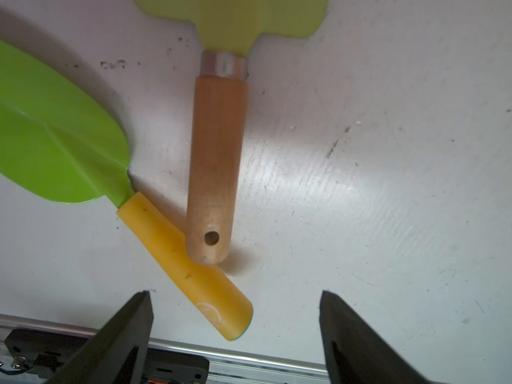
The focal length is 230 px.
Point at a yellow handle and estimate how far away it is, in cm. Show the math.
Pixel: (224, 305)
Endpoints: (127, 201), (245, 329)
Apparent size = √((245 − 127)² + (329 − 201)²) = 174 px
Actual size ≈ 9.9 cm
Depth = focal length × actual size / apparent size = 230 × 9.9 / 174 = 13.1 cm
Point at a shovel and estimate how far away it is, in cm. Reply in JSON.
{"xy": [31, 124], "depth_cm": 10.9}
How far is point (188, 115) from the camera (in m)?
0.11
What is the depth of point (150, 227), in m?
0.13
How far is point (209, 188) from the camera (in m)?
0.10
